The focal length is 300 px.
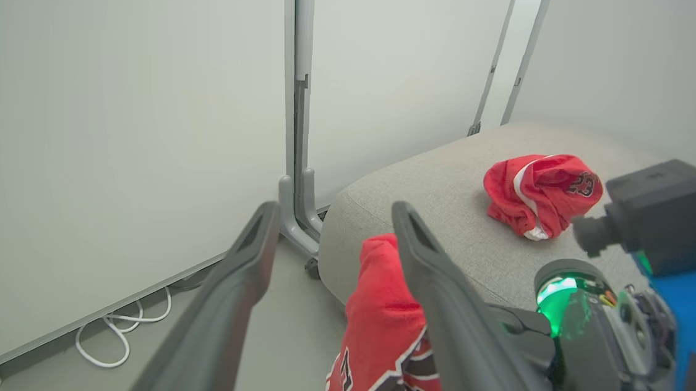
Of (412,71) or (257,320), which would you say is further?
(412,71)

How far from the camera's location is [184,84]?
545 mm

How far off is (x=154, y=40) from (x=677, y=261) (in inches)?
25.40

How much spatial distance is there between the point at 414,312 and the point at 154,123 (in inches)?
22.70

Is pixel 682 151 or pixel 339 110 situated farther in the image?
pixel 682 151

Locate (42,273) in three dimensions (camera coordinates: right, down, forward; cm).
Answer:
(-53.8, 13.9, 50.5)

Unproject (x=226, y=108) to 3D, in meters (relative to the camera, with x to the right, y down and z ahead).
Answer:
(-0.252, -0.182, 0.622)

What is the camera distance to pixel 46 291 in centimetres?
52.0

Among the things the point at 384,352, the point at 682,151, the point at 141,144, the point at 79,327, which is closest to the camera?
the point at 384,352

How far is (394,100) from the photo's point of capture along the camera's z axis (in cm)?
100.3

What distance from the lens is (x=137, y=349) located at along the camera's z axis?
2.048 feet

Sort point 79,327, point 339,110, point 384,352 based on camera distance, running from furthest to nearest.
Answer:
1. point 339,110
2. point 79,327
3. point 384,352

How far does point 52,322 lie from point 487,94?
1.712m

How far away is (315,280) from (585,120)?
1.187 meters

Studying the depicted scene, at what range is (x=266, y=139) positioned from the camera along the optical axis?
2.386 ft

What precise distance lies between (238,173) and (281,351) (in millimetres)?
412

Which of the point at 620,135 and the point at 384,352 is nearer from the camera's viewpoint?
the point at 384,352

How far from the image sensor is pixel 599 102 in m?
1.099

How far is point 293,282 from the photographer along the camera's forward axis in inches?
32.21

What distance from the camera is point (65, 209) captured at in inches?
19.44

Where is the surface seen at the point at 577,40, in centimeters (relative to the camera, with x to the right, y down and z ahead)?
(86.5, -58.6, 109.6)

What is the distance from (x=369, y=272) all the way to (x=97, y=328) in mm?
778

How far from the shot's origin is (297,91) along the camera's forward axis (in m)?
0.734
